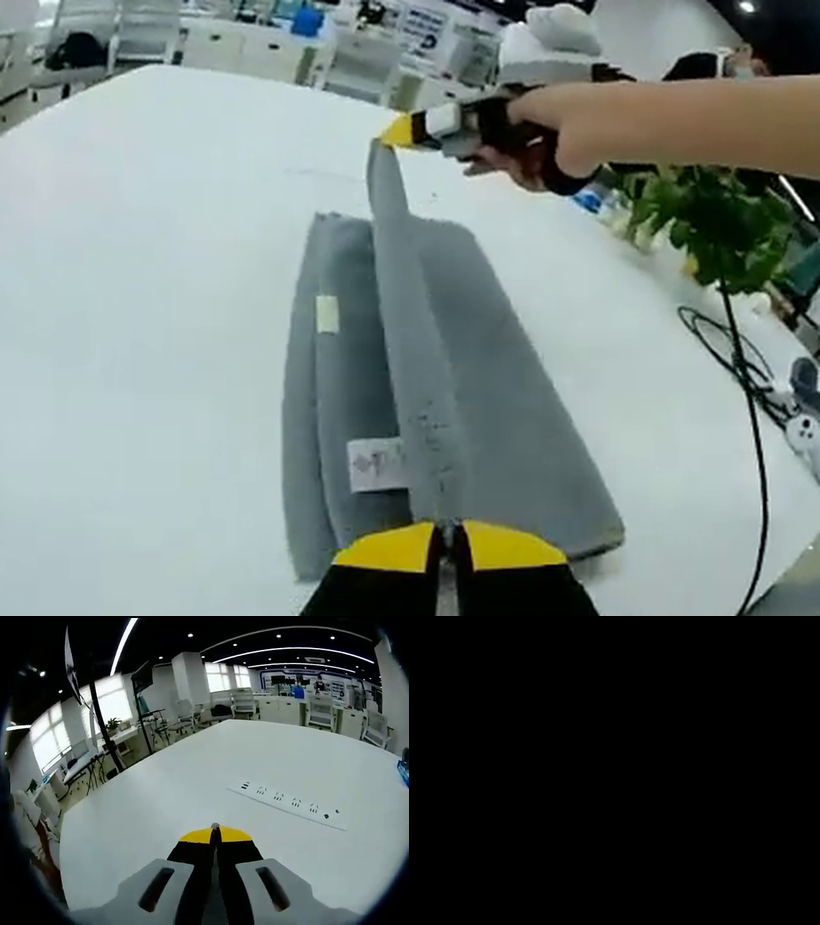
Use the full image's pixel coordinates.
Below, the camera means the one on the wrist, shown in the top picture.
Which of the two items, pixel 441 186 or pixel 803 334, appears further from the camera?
pixel 803 334

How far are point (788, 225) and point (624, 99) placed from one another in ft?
2.304

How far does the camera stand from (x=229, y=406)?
0.212m

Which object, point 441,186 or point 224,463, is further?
point 441,186

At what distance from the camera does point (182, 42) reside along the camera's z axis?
200.7cm

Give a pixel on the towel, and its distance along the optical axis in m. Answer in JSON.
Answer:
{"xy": [499, 428], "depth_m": 0.253}

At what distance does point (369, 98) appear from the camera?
2.514 metres

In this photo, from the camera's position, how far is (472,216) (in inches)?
22.63

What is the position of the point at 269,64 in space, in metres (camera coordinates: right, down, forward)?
(-0.941, -1.539, 2.228)

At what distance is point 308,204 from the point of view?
0.432m

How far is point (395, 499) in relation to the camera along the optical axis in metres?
0.192

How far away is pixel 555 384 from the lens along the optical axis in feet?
1.090

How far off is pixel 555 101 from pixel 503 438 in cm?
22.0

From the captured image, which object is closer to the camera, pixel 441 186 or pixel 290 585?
pixel 290 585

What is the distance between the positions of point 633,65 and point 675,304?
315.4 cm

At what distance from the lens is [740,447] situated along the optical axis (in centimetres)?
36.2

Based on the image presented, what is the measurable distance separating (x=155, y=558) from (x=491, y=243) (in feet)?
1.583

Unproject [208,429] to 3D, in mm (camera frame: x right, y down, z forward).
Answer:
(-108, 61, 195)
